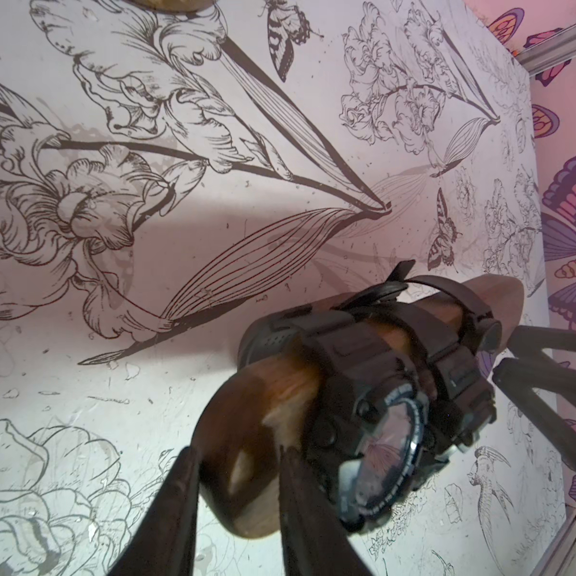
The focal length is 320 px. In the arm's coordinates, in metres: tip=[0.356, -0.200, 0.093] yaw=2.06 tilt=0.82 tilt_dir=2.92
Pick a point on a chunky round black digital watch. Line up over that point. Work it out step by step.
Chunky round black digital watch: at (384, 433)
Spot straight below the gripper: (243, 465)
Error right in the picture ≈ 0.041 m
Error up in the picture ≈ 0.005 m
Picture right, in the arm's axes = (cos(yaw), sin(yaw)) = (cos(2.06), sin(2.06)) = (-0.470, 0.883)
Picture up, in the arm's axes = (-sin(yaw), cos(yaw)) = (-0.883, -0.470)
Move = error right × picture right + error up × picture up = 0.041 × (-0.470, 0.883) + 0.005 × (-0.883, -0.470) = (-0.024, 0.034) m
Goal = tip + move = (0.356, -0.200) + (-0.024, 0.034) = (0.332, -0.166) m
Length of the move = √((-0.024)² + 0.034²) = 0.042 m
Already lined up (within 0.02 m)? 0.042 ≥ 0.02, so no
